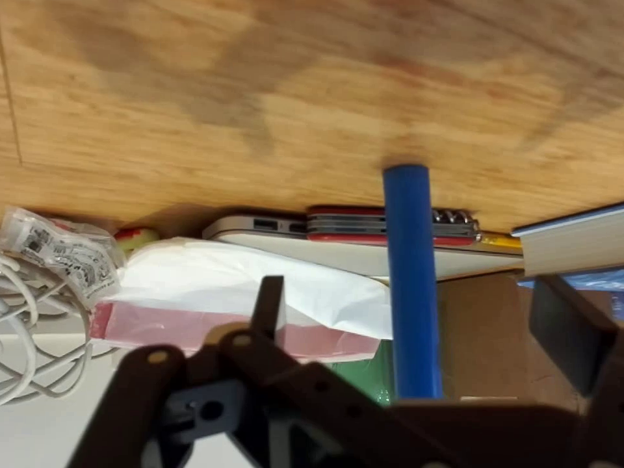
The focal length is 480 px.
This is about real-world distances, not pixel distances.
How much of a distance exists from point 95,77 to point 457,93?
9.2cm

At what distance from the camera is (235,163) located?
174mm

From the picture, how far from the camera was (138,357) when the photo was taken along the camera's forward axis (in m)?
0.107

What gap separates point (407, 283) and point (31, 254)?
21.6 centimetres

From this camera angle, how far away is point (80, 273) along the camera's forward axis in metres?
0.277

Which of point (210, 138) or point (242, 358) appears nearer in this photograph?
point (242, 358)

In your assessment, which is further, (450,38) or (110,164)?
(110,164)

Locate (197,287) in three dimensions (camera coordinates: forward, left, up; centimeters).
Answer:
(30.1, 7.2, -3.4)

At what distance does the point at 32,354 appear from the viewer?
1.040 feet

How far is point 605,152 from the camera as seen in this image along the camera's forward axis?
168 millimetres

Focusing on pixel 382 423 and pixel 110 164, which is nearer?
pixel 382 423

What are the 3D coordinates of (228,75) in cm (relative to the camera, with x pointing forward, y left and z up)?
(11.7, 2.0, 3.9)

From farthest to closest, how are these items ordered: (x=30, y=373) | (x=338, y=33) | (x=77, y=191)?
(x=30, y=373), (x=77, y=191), (x=338, y=33)

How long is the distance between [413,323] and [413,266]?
0.067 ft

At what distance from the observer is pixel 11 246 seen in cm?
26.1

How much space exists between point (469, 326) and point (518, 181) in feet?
1.071

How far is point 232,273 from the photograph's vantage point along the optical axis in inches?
11.03

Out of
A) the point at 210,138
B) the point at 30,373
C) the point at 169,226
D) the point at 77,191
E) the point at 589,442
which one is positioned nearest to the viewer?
the point at 589,442

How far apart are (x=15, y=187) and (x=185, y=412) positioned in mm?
138

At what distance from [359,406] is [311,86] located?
7.8 centimetres

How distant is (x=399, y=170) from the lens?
0.176m

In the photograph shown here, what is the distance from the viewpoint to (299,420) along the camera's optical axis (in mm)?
88

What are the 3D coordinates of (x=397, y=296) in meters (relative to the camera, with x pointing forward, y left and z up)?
(0.173, -0.031, -0.023)
